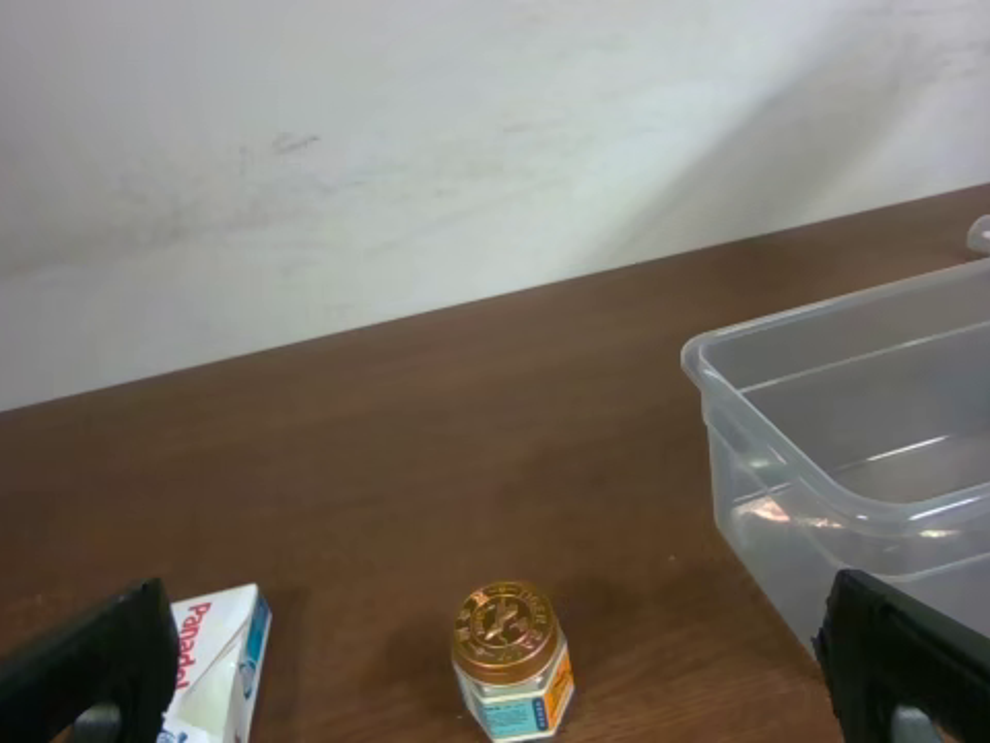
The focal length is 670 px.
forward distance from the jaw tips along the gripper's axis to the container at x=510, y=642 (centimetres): 9.9
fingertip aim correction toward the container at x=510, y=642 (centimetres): 0.2 right and 11.7 down
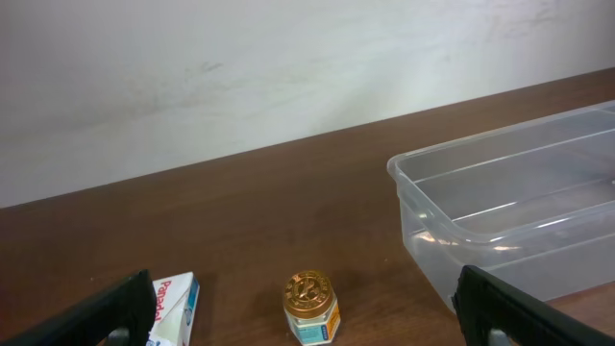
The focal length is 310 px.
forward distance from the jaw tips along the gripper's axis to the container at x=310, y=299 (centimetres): 10.0
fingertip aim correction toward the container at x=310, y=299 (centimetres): 0.2 right and 11.7 down
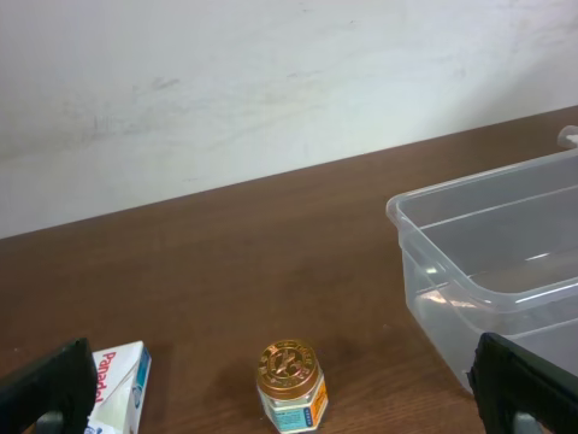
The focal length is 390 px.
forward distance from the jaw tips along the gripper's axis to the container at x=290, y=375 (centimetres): 9.9
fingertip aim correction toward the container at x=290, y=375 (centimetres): 0.2 right and 11.7 down
